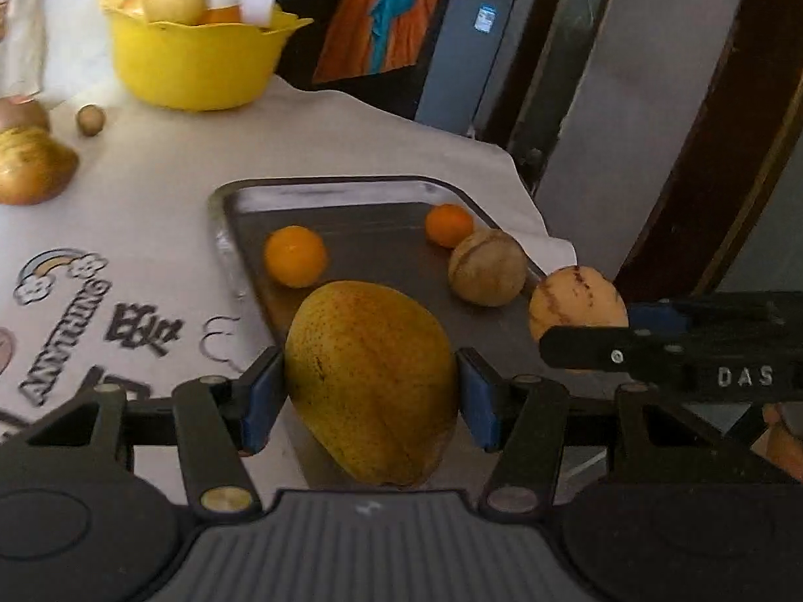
Looking through the camera, which side of the small round fruit @ [294, 251] does the tan round fruit @ [487, 263] sit on, right or left?
a) right
b) left
Answer: a
Along the image's horizontal, which way should someone push the tan round fruit @ [487, 263] to move it toward the small round fruit @ [294, 251], right or left?
a) left
b) right
Answer: a
